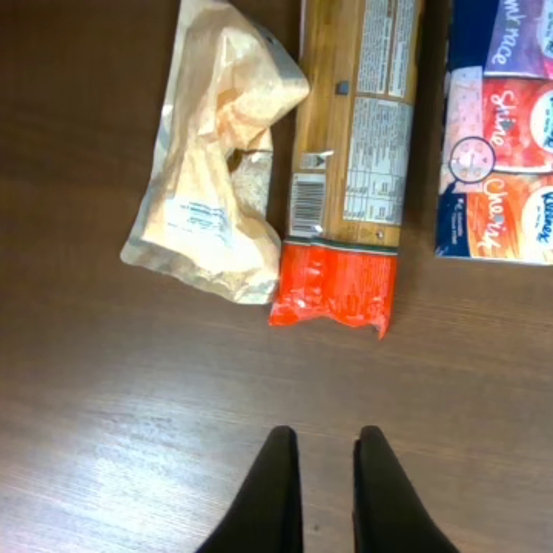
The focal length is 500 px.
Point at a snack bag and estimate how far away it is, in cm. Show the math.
Location: (358, 31)
Edges: (294, 156), (405, 168)
Size in pixels = √((405 − 294)² + (168 − 156)²) = 112 px
Actual size ≈ 8.0 cm
Distance from the camera = focal length × actual size / size in pixels = 500 × 8.0 / 112 = 35.7 cm
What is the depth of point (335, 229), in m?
0.341
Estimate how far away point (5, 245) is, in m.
0.440
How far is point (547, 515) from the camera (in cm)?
36.1
